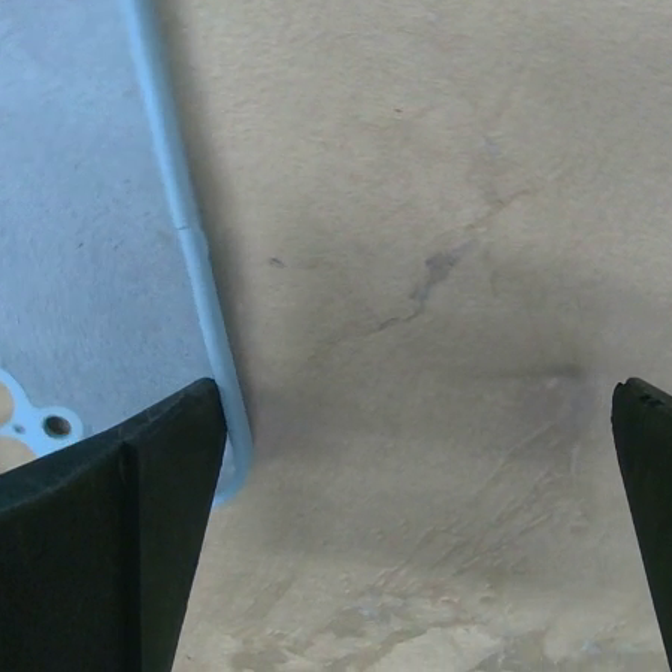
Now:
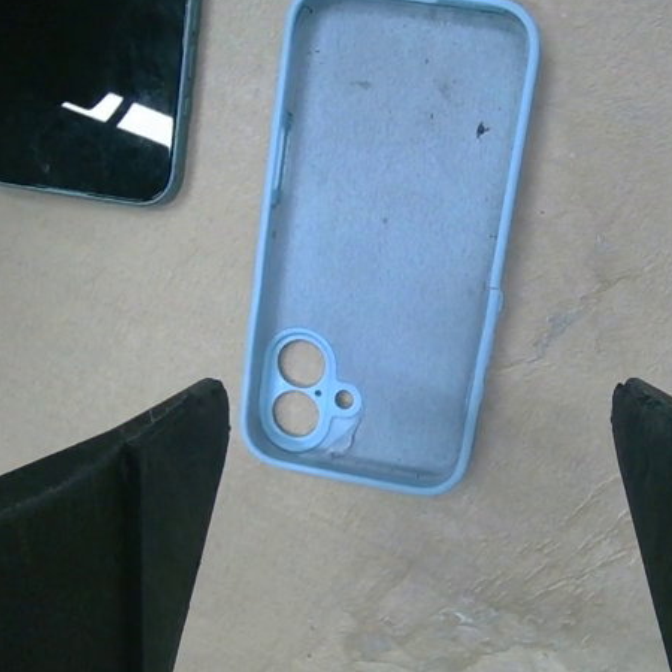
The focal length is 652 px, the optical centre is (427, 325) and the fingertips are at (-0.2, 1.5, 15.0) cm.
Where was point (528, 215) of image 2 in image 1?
[375, 117]
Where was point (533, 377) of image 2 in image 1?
[414, 337]
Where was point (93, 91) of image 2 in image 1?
out of view
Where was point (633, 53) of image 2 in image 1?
out of view
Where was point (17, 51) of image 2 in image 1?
out of view
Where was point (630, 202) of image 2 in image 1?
[523, 83]
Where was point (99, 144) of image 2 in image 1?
out of view
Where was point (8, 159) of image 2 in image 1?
out of view
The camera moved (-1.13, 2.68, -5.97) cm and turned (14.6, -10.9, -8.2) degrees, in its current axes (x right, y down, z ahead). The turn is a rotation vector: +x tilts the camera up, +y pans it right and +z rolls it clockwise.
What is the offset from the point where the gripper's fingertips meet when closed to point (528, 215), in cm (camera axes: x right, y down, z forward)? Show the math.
In image 1: (375, 117)
Lens distortion: small
Without the rotation = (375, 117) rotated by (-14.6, 10.9, 8.2) degrees = (517, 293)
Shift in y = 293 - 215 = 78 px
Pixels from centre = 293 - 325 = -32 px
Depth = (focal length * move down - pixels from centre * move ahead) / shift = (652 * 2.68 - (-32) * (-5.97)) / 78 = (1747.36 - 191.04) / 78 = 1556.32 / 78 = 20.0 cm
Right of the camera = (x - centre x) * depth / focal length = (528 - 427) * 20.0 / 652 = 3.1 cm
Down from the camera = (y - centre y) * depth / focal length = (215 - 325) * 20.0 / 652 = -3.4 cm
From the fingertips = (right, down, depth) - fingertips = (3.1, -3.4, 20.0) - (-0.2, 1.5, 15.0) = (3.3, -4.9, 5.0) cm
If I closed now, would that point be between the fingertips? no
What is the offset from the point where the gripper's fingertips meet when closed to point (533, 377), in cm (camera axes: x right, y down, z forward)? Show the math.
In image 1: (414, 337)
Lens distortion: small
Without the rotation = (414, 337) rotated by (-14.6, 10.9, 8.2) degrees = (527, 516)
Shift in y = 516 - 377 = 139 px
Pixels from centre = 516 - 325 = 191 px
Depth = (focal length * move down - pixels from centre * move ahead) / shift = (652 * 2.68 - 191 * (-5.97)) / 139 = (1747.36 - (-1140.27)) / 139 = 2887.63 / 139 = 20.8 cm
Right of the camera = (x - centre x) * depth / focal length = (533 - 427) * 20.8 / 652 = 3.4 cm
Down from the camera = (y - centre y) * depth / focal length = (377 - 325) * 20.8 / 652 = 1.7 cm
From the fingertips = (right, down, depth) - fingertips = (3.4, 1.7, 20.8) - (-0.2, 1.5, 15.0) = (3.6, 0.2, 5.8) cm
If I closed now, would that point be between the fingertips? no
